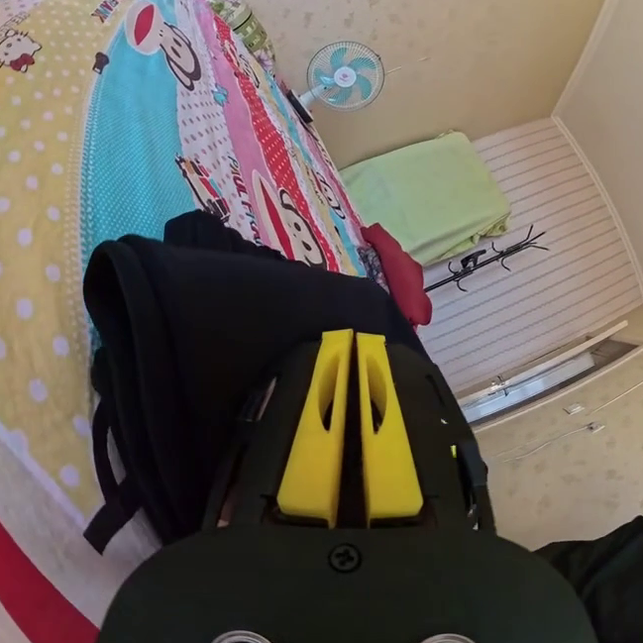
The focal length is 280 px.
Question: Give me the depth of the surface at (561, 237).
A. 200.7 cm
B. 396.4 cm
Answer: A. 200.7 cm

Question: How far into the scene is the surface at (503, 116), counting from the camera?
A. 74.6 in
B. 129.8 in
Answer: A. 74.6 in

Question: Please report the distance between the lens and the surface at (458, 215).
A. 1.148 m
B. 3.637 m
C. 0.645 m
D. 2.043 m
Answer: D. 2.043 m

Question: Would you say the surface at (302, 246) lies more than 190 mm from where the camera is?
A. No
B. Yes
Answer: B. Yes

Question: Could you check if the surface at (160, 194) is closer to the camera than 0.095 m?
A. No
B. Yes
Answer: A. No

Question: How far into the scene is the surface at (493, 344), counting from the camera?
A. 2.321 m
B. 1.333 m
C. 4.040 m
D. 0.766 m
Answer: A. 2.321 m

